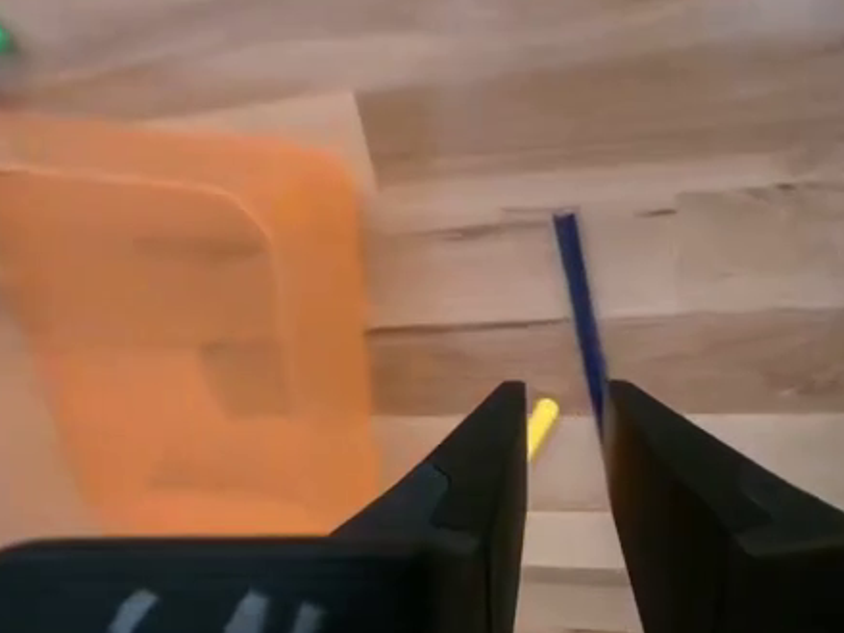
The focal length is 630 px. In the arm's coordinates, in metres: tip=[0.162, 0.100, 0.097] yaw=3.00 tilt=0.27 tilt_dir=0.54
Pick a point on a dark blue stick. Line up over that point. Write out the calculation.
Dark blue stick: pixel (564, 220)
Where the gripper would land: (620, 186)
Offset right in the picture ≈ -0.018 m
Offset up in the picture ≈ -0.013 m
Picture right, in the arm's axes = (cos(yaw), sin(yaw)) = (cos(3.00), sin(3.00)) = (-0.990, 0.141)
Picture up, in the arm's axes = (-sin(yaw), cos(yaw)) = (-0.141, -0.990)
Move = offset right × picture right + offset up × picture up = -0.018 × (-0.990, 0.141) + (-0.013) × (-0.141, -0.990) = (0.020, 0.010) m
Goal = tip + move = (0.162, 0.100) + (0.020, 0.010) = (0.182, 0.110) m
Length of the move = √(0.020² + 0.010²) = 0.022 m
Already lined up (within 0.02 m)? 0.022 ≥ 0.02, so no
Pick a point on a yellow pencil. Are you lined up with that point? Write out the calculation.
Yellow pencil: pixel (543, 420)
Where the gripper would land: (620, 186)
Offset right in the picture ≈ -0.023 m
Offset up in the picture ≈ -0.097 m
Picture right, in the arm's axes = (cos(yaw), sin(yaw)) = (cos(3.00), sin(3.00)) = (-0.990, 0.141)
Picture up, in the arm's axes = (-sin(yaw), cos(yaw)) = (-0.141, -0.990)
Move = offset right × picture right + offset up × picture up = -0.023 × (-0.990, 0.141) + (-0.097) × (-0.141, -0.990) = (0.036, 0.093) m
Goal = tip + move = (0.162, 0.100) + (0.036, 0.093) = (0.198, 0.193) m
Length of the move = √(0.036² + 0.093²) = 0.100 m
Lined up (within 0.02 m)? 0.100 ≥ 0.02, so no
